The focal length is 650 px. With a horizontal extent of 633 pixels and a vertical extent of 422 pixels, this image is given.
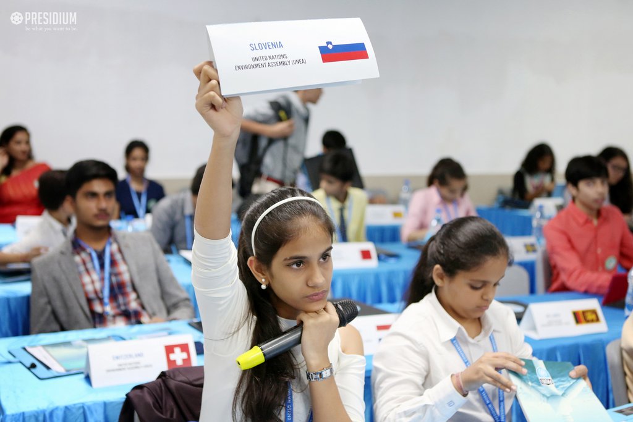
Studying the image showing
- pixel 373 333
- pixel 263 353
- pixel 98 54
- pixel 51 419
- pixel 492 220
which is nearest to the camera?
pixel 263 353

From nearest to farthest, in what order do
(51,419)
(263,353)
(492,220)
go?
(263,353), (51,419), (492,220)

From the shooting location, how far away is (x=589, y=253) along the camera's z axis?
11.5 feet

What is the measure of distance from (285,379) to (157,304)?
158cm

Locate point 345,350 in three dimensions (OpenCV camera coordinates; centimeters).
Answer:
(7, 32, 147)

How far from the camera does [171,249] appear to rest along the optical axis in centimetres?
408

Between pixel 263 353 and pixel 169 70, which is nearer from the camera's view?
pixel 263 353

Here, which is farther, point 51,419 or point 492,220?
point 492,220

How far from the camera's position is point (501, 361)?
1483 millimetres

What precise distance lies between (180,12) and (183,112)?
0.98 m

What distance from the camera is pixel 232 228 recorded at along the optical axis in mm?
4113

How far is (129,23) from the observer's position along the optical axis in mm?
5742

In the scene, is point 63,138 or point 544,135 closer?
point 63,138

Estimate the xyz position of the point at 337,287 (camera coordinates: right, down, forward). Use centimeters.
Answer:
(11, 42, 354)

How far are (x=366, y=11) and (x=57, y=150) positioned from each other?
3161 millimetres

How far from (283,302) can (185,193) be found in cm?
308

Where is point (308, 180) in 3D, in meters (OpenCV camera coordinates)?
(-0.07, -0.25, 5.14)

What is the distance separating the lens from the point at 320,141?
7.23 meters

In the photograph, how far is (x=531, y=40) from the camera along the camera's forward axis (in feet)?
26.2

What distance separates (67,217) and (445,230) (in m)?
2.44

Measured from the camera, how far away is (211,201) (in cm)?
120

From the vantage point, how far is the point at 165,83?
639 centimetres

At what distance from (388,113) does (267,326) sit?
649cm
